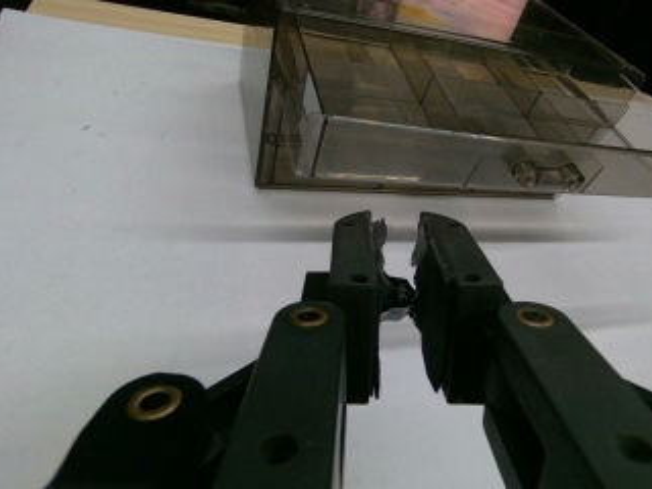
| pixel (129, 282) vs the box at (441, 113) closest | pixel (129, 282) |
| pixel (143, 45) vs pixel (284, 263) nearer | pixel (284, 263) |
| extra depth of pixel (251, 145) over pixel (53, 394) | 11 cm |
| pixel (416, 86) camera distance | 24 cm |
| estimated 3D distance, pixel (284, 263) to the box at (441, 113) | 13 cm |
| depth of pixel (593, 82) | 26 cm |
